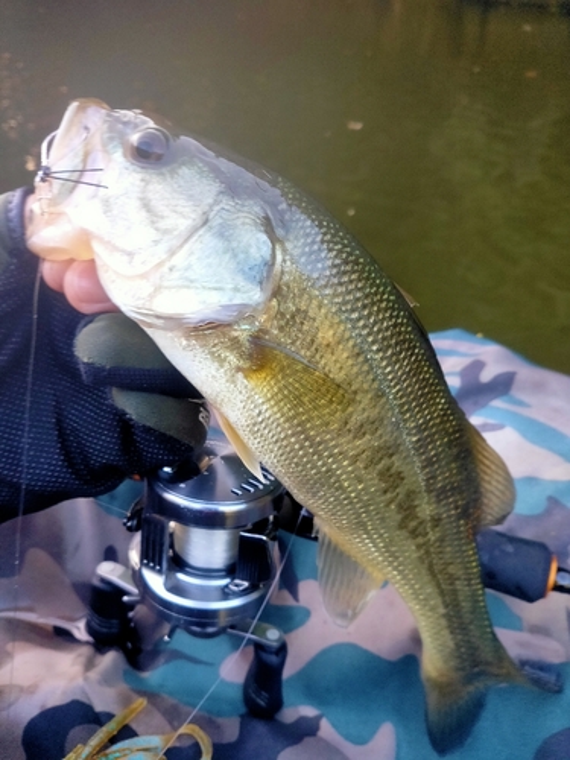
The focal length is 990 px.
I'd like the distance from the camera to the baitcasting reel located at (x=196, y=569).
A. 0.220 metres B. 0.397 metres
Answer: B
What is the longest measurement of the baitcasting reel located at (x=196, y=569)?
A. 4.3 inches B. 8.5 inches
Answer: A
